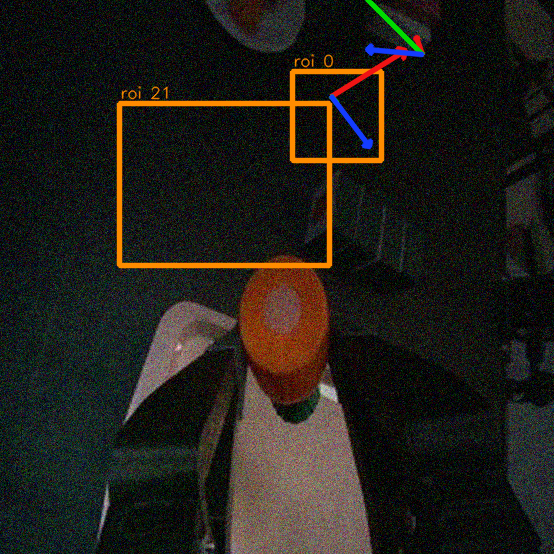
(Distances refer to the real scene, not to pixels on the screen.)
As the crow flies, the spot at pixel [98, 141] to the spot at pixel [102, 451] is 147 millimetres.
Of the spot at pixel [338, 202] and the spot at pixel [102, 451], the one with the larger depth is the spot at pixel [338, 202].
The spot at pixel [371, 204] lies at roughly 263 millimetres from the camera.
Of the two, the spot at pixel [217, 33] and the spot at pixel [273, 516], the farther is the spot at pixel [217, 33].
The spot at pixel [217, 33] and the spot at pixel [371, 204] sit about 163 millimetres from each other.
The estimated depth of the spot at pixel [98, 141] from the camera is 223 millimetres.
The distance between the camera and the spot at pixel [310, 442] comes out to 251 millimetres.
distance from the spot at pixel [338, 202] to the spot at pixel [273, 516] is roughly 171 millimetres
